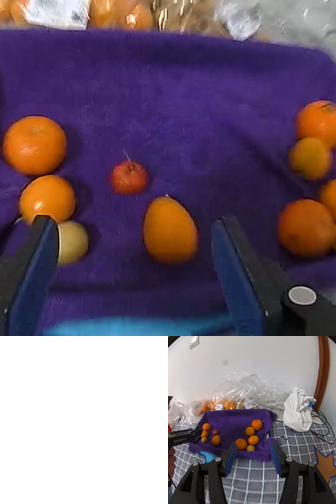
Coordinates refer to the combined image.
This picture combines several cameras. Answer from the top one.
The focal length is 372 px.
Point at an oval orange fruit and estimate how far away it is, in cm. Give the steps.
Pixel: (169, 231)
Edges: (170, 198), (170, 264)
Apparent size = 264 - 198 = 66 px
Real size: about 4.0 cm
Depth = focal length * real size / apparent size = 372 * 4.0 / 66 = 22.5 cm
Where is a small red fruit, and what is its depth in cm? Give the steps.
Pixel: (128, 176)
Edges: (110, 177), (148, 177)
Apparent size = 148 - 110 = 38 px
Real size: about 2.5 cm
Depth = focal length * real size / apparent size = 372 * 2.5 / 38 = 24.5 cm
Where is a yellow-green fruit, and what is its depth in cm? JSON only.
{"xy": [72, 243], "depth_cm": 20.3}
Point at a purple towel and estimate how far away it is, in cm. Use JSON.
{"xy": [177, 98], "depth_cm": 30.6}
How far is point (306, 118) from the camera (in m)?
0.287
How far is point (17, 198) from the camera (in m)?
0.223
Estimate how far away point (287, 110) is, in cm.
31.9
